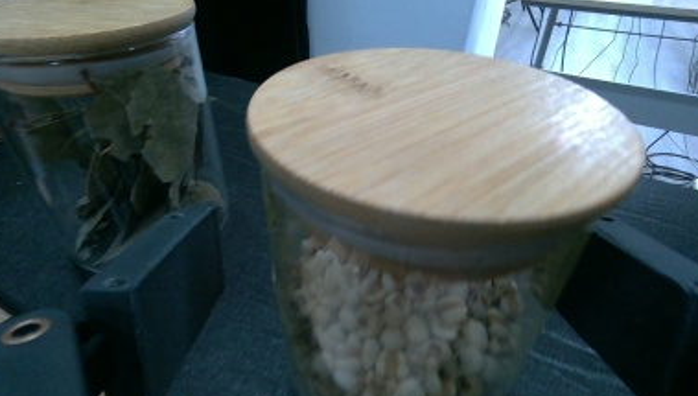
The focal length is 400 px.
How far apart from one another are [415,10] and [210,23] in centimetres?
78.7

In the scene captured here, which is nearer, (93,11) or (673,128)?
(93,11)

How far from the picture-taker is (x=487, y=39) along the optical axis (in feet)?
6.270

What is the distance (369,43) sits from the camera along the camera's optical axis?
171.4 cm

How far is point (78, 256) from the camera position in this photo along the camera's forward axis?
0.478 feet

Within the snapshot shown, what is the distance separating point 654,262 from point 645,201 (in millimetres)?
145

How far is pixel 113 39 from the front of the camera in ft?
0.338

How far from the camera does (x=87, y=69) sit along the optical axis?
4.11 inches

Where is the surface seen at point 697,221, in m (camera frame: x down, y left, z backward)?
(0.011, -0.152, -0.174)

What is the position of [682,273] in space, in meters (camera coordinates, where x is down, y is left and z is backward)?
(0.013, -0.055, -0.066)

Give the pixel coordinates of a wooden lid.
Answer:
[441,137]

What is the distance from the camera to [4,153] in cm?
21.3

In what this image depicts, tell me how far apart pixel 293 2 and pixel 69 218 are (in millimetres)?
1804

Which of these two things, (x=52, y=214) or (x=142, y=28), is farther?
(x=52, y=214)

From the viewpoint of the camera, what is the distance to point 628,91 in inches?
59.58

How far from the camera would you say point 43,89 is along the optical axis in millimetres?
106

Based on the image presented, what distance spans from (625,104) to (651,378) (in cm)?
183.0

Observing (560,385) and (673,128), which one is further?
(673,128)
